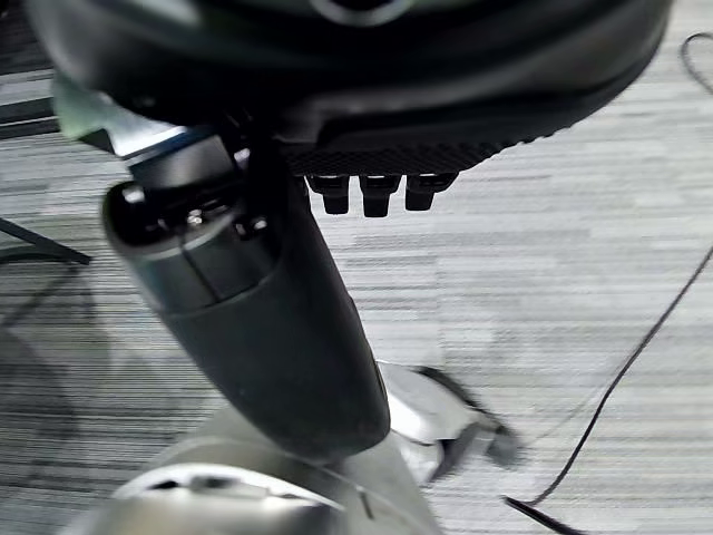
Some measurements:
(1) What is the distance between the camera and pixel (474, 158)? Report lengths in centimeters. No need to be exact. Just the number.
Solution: 8
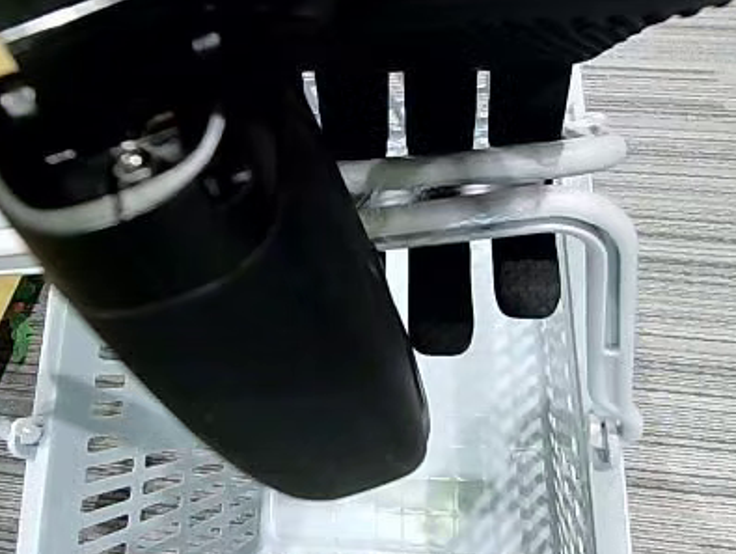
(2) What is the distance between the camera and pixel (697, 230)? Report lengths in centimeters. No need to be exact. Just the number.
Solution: 72
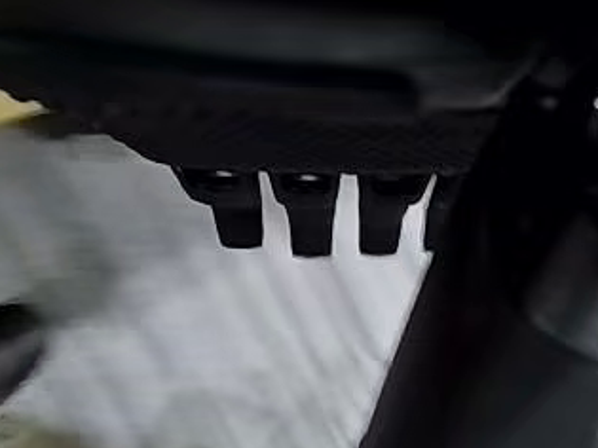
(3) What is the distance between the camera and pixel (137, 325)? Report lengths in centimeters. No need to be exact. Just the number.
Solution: 66
